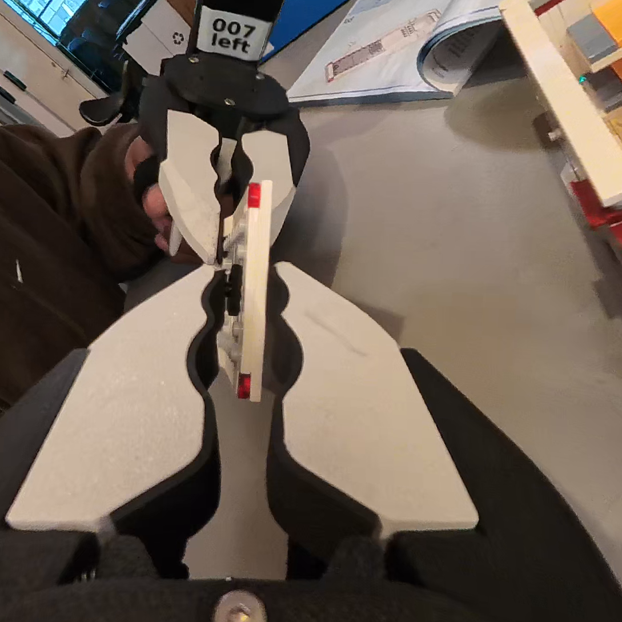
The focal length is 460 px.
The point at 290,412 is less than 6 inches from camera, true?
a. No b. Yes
b. Yes
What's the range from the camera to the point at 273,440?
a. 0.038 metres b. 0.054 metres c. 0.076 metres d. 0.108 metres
c. 0.076 metres
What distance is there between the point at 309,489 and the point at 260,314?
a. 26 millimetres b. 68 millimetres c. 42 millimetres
b. 68 millimetres
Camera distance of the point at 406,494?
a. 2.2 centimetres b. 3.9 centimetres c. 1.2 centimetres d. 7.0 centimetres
d. 7.0 centimetres
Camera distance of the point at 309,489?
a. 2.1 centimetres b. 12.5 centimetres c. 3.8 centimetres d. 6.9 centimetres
d. 6.9 centimetres
